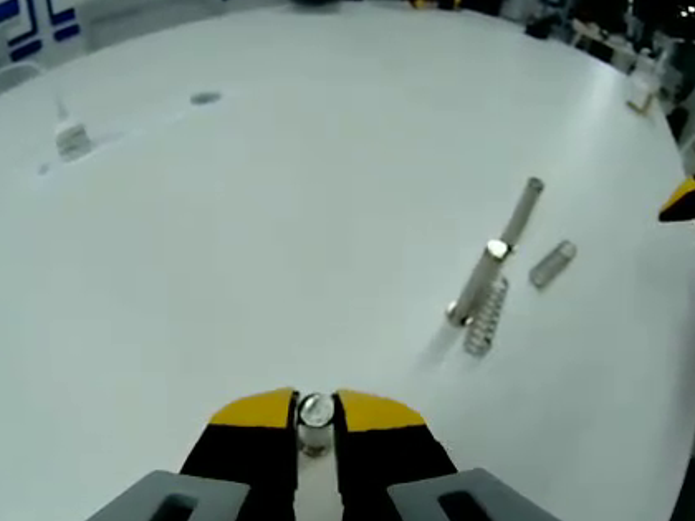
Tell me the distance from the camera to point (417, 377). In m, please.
0.174
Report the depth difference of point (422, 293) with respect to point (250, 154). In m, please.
-0.082
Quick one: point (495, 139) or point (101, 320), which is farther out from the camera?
point (495, 139)
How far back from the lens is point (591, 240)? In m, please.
0.257
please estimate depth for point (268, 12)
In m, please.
0.812
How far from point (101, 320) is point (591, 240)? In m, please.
0.376
